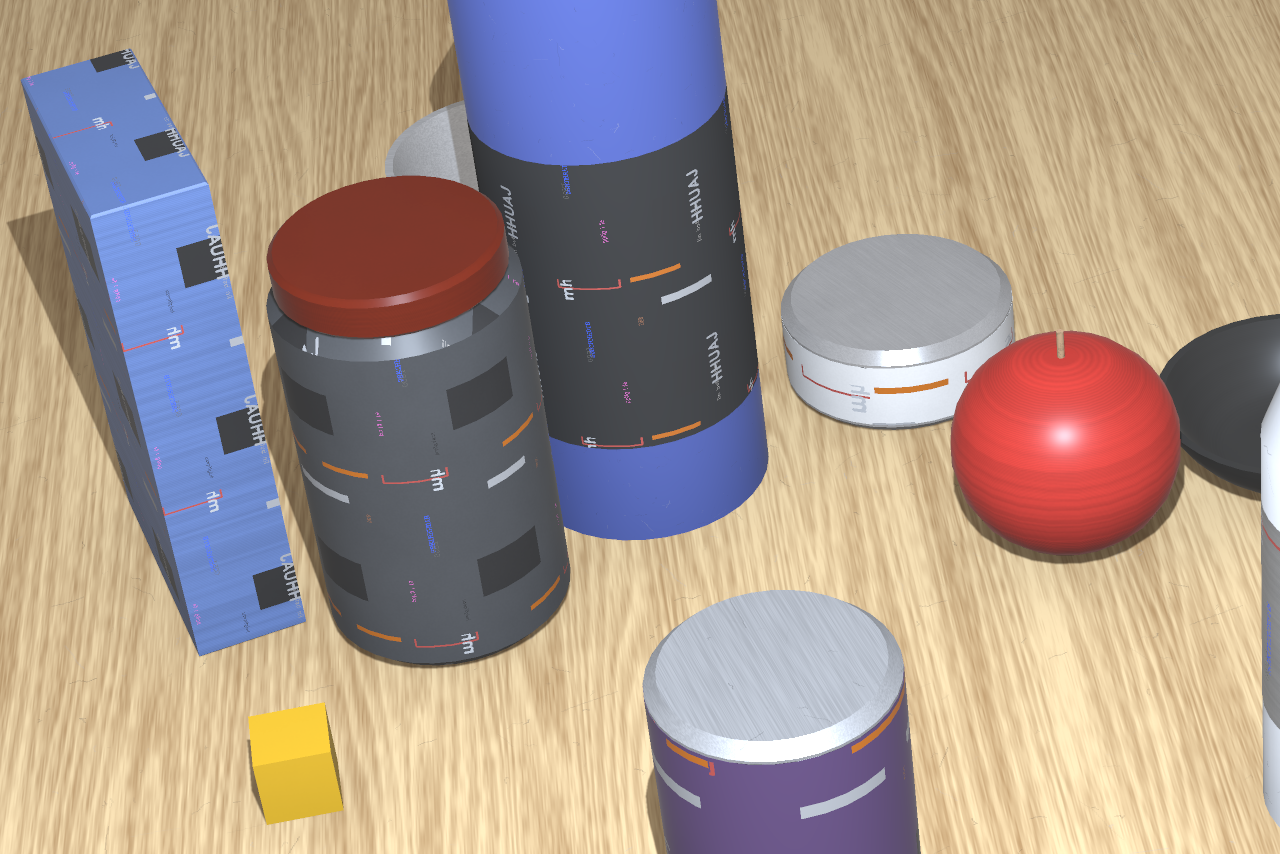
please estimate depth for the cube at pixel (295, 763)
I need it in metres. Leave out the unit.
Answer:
1.052
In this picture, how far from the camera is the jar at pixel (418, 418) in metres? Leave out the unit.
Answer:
1.054
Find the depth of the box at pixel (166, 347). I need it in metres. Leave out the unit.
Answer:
1.069
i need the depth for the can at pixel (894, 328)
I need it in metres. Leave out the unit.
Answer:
1.191
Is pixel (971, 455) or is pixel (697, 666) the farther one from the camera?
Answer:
pixel (971, 455)
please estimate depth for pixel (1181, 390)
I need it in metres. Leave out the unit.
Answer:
1.166
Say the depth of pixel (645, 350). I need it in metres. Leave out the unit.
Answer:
1.118
